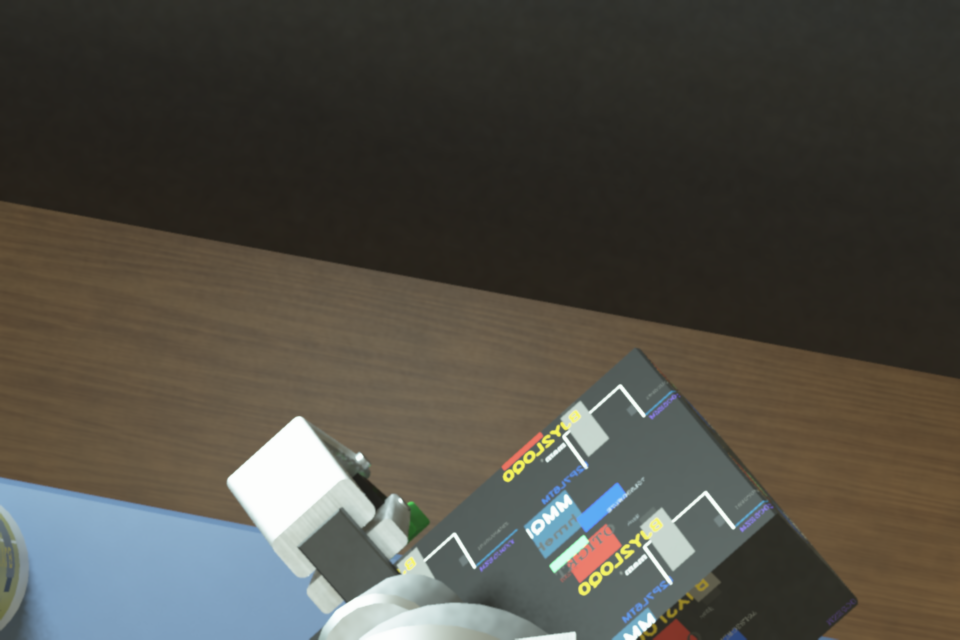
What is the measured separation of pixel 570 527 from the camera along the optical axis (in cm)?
68.6

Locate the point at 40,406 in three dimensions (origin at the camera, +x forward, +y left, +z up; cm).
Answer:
(177.0, 30.1, -5.9)

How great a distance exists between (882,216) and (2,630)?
466 millimetres

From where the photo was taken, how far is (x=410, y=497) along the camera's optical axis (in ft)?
5.74

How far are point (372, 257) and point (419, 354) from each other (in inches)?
3.70

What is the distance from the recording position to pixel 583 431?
2.331 ft

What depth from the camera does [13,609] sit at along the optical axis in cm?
92.1

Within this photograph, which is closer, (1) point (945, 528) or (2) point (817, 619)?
(2) point (817, 619)

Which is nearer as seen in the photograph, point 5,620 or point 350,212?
point 5,620

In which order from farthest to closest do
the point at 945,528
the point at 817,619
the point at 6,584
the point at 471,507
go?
the point at 945,528
the point at 6,584
the point at 471,507
the point at 817,619

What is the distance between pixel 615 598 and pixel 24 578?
0.33m

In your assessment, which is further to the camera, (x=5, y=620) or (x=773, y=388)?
(x=773, y=388)

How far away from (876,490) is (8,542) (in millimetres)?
938

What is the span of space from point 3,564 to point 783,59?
12.74 inches

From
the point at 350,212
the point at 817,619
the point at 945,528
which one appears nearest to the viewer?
the point at 817,619

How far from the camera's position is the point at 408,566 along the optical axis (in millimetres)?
721

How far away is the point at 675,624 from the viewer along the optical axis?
0.64m

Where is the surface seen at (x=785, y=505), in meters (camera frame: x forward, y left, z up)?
(1.737, -0.205, -0.125)

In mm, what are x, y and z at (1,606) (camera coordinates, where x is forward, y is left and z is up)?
(900, 167, -100)

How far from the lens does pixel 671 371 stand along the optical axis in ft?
5.75

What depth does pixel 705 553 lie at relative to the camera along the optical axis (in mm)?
645

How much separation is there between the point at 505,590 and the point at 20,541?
0.29 m

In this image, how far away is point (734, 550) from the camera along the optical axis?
63.9 centimetres
